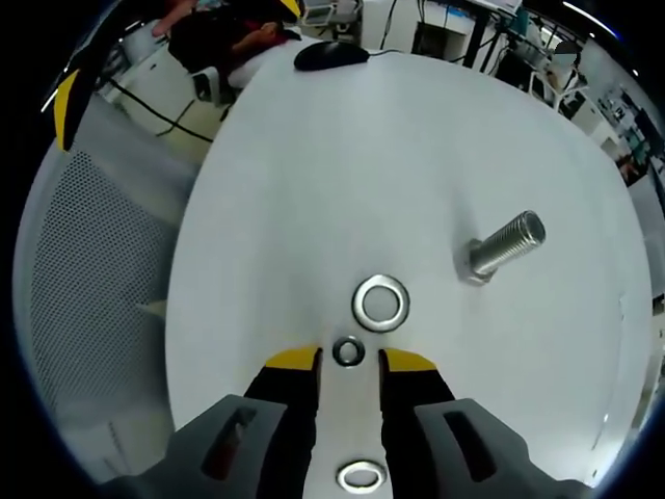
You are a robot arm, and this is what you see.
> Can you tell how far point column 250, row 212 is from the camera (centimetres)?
That's 15.0 cm.
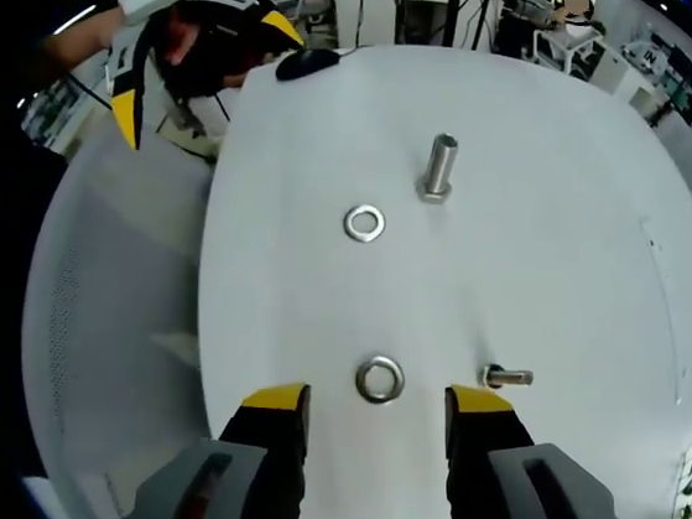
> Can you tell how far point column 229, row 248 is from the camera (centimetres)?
That's 22.8 cm.
